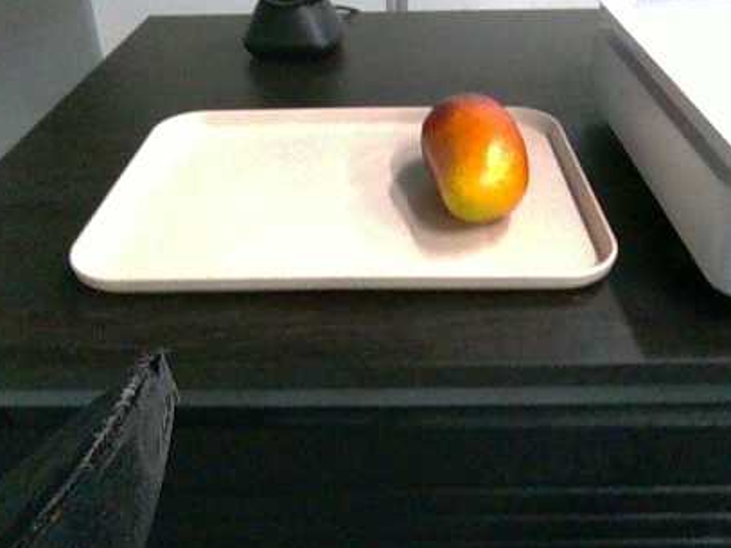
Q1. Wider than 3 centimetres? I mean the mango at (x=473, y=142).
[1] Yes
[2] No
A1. [1] Yes

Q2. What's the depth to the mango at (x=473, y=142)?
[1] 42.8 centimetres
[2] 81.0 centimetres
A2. [1] 42.8 centimetres

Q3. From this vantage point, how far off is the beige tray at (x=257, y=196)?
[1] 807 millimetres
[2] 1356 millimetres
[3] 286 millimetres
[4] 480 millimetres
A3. [4] 480 millimetres

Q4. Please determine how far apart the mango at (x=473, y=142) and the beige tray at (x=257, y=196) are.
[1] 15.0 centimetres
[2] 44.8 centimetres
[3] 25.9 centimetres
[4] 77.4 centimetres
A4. [1] 15.0 centimetres

